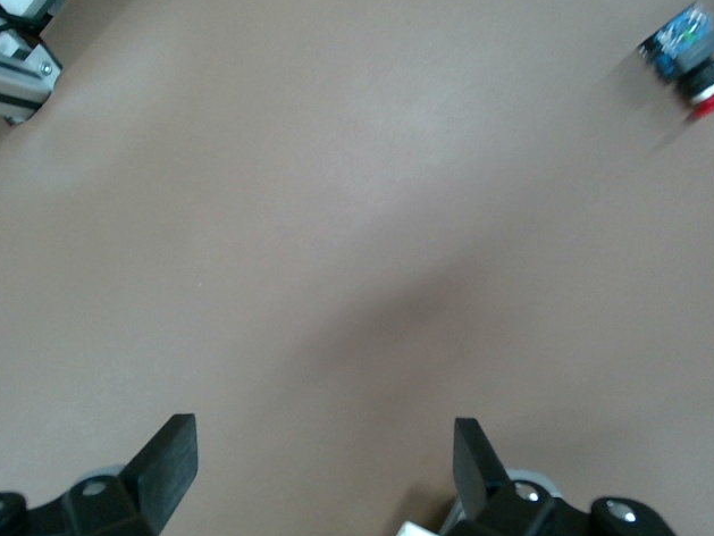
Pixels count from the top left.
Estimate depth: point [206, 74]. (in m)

Looks like 0.401 m.

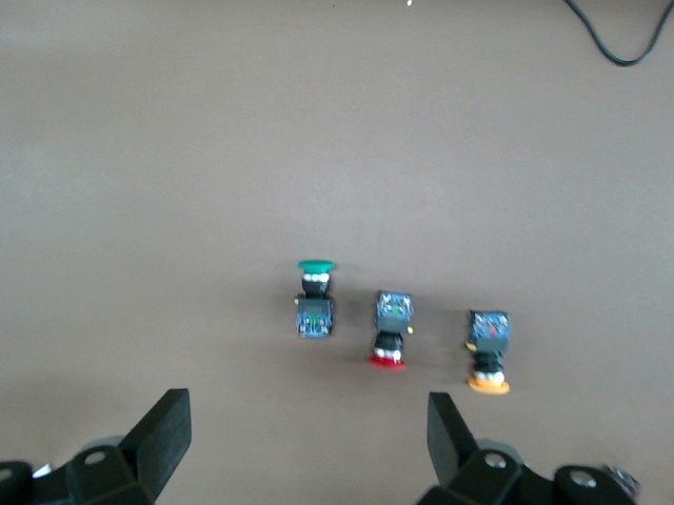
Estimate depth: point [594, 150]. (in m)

Looks like 0.416 m.

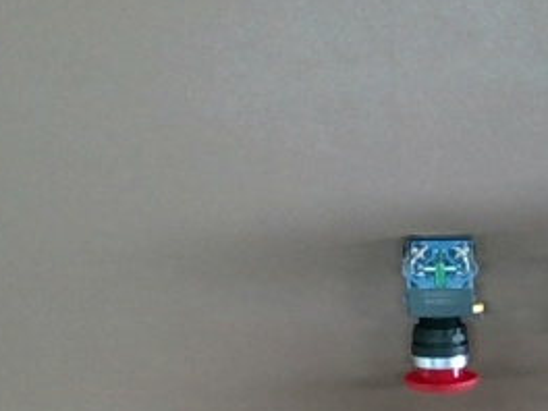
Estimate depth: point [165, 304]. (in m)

Looks like 0.438 m.

